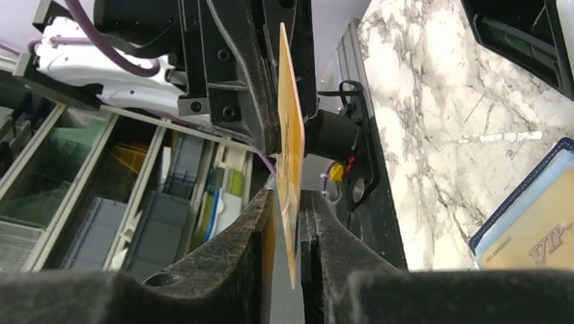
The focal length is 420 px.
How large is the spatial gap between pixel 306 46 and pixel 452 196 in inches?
7.69

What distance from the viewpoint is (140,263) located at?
2215 millimetres

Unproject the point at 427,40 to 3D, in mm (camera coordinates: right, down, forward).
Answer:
(158, -136, 456)

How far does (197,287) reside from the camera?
65 millimetres

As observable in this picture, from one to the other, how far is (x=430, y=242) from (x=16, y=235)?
7.860 ft

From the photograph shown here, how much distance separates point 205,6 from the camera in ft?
0.69

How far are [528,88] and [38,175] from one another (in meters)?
2.71

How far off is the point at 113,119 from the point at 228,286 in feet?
9.51

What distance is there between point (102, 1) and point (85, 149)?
2628 millimetres

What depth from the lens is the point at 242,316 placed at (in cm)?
7.3

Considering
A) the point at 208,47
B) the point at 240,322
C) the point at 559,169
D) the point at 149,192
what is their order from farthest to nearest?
the point at 149,192 → the point at 559,169 → the point at 208,47 → the point at 240,322

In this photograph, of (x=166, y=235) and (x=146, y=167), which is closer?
(x=166, y=235)

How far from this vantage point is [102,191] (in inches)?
99.24

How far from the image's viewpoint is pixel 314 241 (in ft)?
0.31

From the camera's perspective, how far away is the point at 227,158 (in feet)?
9.23

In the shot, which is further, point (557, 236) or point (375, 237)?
point (375, 237)

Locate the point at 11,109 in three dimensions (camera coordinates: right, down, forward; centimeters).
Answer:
(-183.4, -35.3, 285.0)

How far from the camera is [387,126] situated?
498 mm

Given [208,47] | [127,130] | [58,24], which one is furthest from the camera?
[127,130]

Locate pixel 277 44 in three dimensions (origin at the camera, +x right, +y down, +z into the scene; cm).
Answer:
(-0.4, -5.2, 18.2)

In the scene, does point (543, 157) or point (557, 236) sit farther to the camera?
point (543, 157)

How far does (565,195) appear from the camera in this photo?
0.23 metres

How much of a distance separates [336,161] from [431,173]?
203mm
